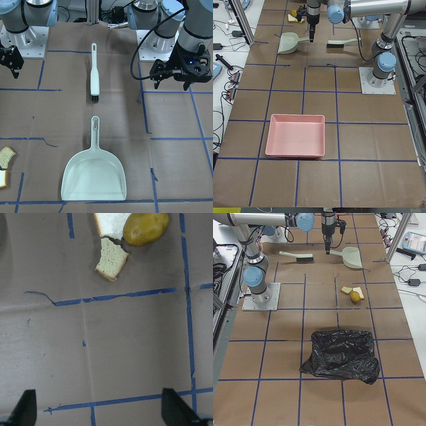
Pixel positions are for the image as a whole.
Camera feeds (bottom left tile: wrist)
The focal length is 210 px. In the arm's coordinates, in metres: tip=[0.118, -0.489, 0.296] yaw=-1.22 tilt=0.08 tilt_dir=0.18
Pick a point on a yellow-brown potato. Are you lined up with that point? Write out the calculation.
Yellow-brown potato: pixel (145, 227)
Where the gripper would land: (87, 340)
Offset right in the picture: about 0.115 m
Offset up in the picture: about 0.220 m
Picture right, in the arm's axes = (cos(yaw), sin(yaw)) = (cos(-1.22), sin(-1.22)) = (0.344, -0.939)
Picture up, in the arm's axes = (-sin(yaw), cos(yaw)) = (0.939, 0.344)
Move = offset right * picture right + offset up * picture up = 0.115 * (0.344, -0.939) + 0.220 * (0.939, 0.344) = (0.246, -0.032) m
Target = tip + move = (0.118, -0.489) + (0.246, -0.032) = (0.364, -0.521) m
Length of the move = sqrt(0.246^2 + (-0.032)^2) = 0.248 m
Lined up (within 0.02 m)? 0.248 >= 0.02, so no
